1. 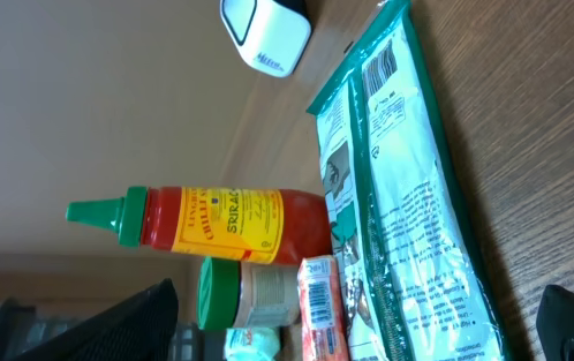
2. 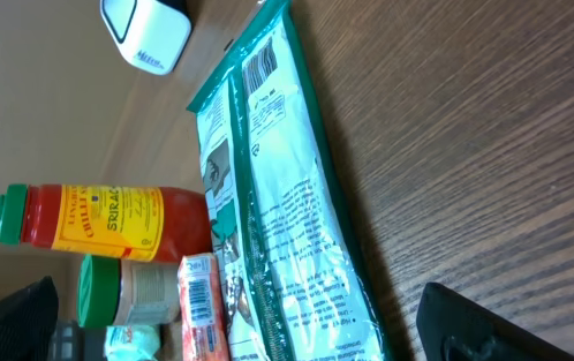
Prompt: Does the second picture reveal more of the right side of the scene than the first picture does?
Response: yes

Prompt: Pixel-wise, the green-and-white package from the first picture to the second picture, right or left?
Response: left

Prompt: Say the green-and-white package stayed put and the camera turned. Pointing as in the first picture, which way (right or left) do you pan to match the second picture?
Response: right

